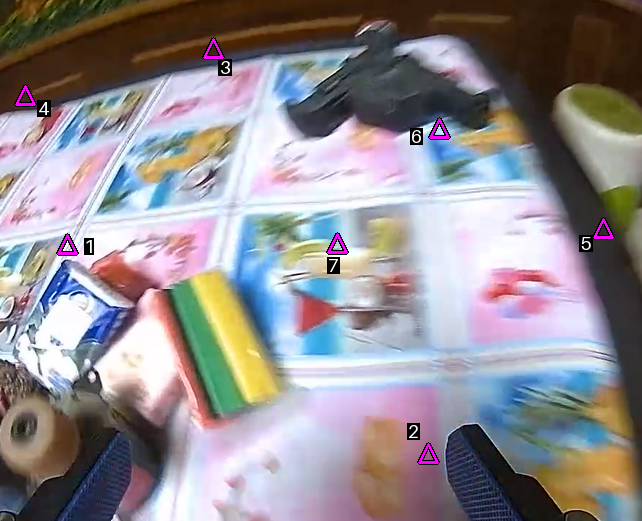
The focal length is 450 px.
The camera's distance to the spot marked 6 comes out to 39.9 centimeters.
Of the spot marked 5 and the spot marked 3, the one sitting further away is the spot marked 3.
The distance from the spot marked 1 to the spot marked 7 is 26.6 centimeters.
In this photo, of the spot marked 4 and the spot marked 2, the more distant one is the spot marked 4.
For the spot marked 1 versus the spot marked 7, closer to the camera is the spot marked 7.
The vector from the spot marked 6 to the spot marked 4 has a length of 150.2 centimeters.
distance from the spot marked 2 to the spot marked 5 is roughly 21.6 centimeters
